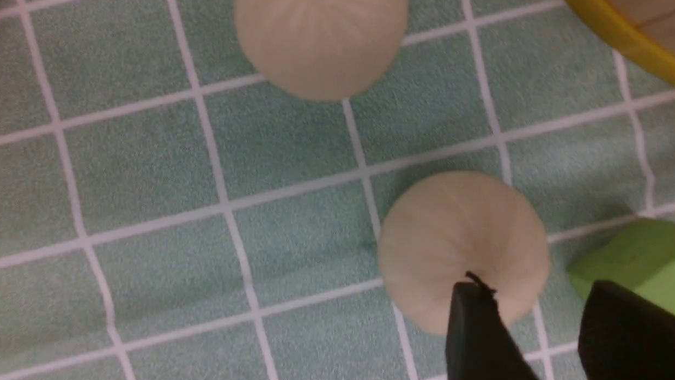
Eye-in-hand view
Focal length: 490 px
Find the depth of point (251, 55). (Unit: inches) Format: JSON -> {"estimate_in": 6.4}
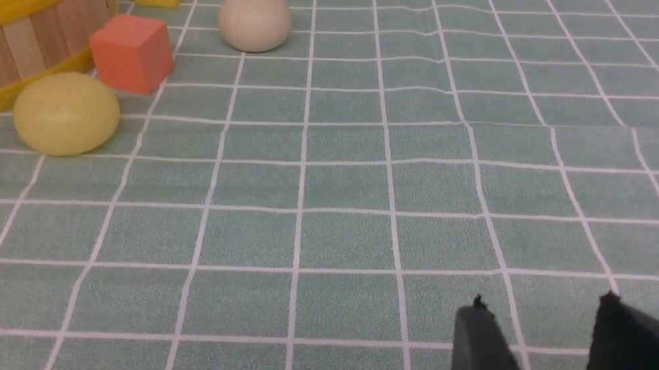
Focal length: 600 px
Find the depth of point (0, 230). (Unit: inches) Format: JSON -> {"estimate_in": 11.9}
